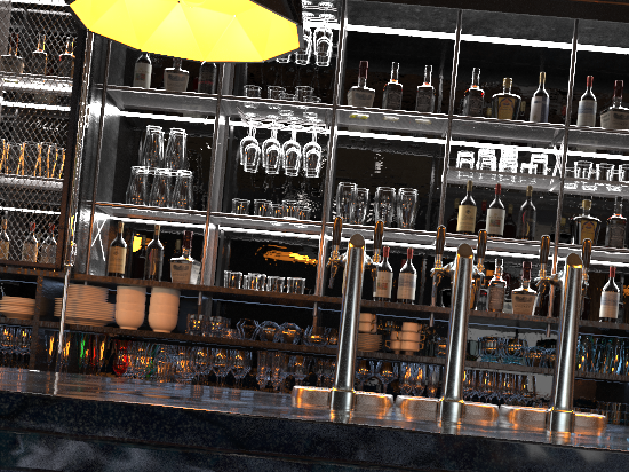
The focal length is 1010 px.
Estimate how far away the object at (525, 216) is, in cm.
505.4
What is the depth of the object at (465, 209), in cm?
506.5
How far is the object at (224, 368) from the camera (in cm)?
499.9
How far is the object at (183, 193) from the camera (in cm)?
518.7
